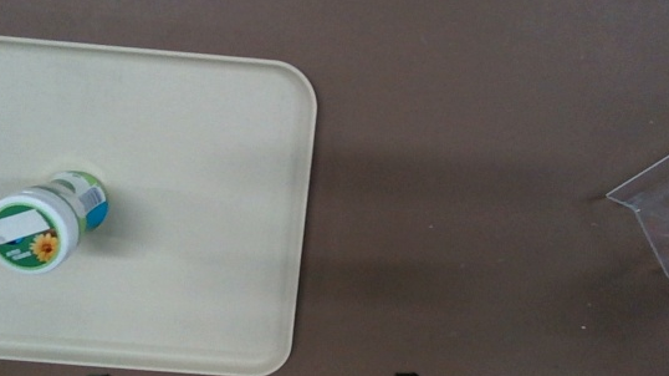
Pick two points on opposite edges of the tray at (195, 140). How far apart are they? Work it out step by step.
Real span: about 27.1 cm
Opposite edges: (77, 364), (100, 46)
Span in the image = sqrt((100 - 77)^2 + (364 - 46)^2) = 319 px
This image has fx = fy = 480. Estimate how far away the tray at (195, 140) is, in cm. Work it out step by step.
Depth = focal length * real span / span in the image = 480 * 27.1 / 319 = 40.8 cm
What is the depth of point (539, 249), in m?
0.404
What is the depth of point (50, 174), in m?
0.378
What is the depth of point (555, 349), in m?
0.433
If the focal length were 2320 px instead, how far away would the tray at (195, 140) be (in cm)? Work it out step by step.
Depth = focal length * real span / span in the image = 2320 * 27.1 / 319 = 197.1 cm
